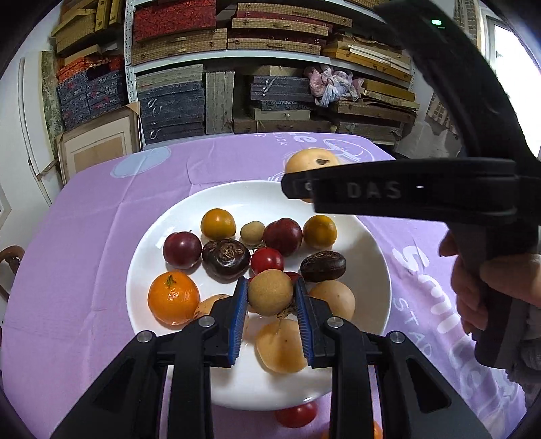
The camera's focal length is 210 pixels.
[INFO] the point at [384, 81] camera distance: 103.9 centimeters.
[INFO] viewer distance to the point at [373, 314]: 15.8 centimeters.
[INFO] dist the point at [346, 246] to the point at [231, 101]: 116.2 centimeters.
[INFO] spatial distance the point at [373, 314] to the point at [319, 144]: 46.0 centimeters.
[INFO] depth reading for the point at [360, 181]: 6.5 centimeters.
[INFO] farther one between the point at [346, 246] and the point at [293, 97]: The point at [293, 97].
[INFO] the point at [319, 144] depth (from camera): 50.5 centimeters.
